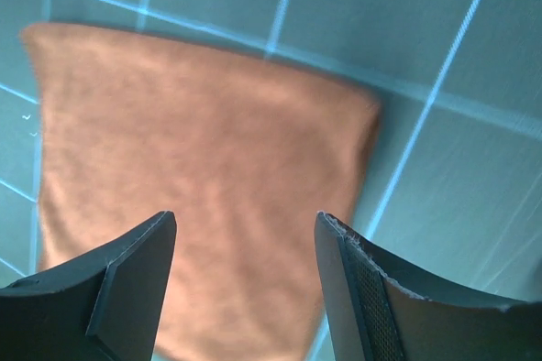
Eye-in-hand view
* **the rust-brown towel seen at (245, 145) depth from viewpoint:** 10.3 inches
